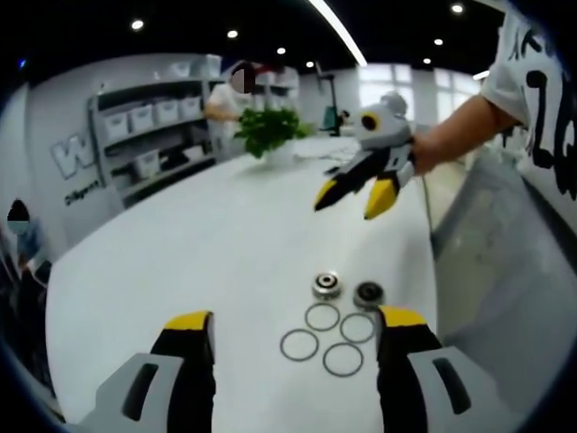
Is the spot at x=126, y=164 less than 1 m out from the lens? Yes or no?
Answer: No.
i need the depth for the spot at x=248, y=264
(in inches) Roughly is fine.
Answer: It's roughly 13 in from the lens.
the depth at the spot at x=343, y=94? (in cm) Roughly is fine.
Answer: I'd say 390 cm.
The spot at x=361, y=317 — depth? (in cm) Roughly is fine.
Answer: Maybe 21 cm.
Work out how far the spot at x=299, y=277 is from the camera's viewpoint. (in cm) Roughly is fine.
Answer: 29 cm or so.
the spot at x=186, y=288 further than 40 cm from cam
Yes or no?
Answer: No.
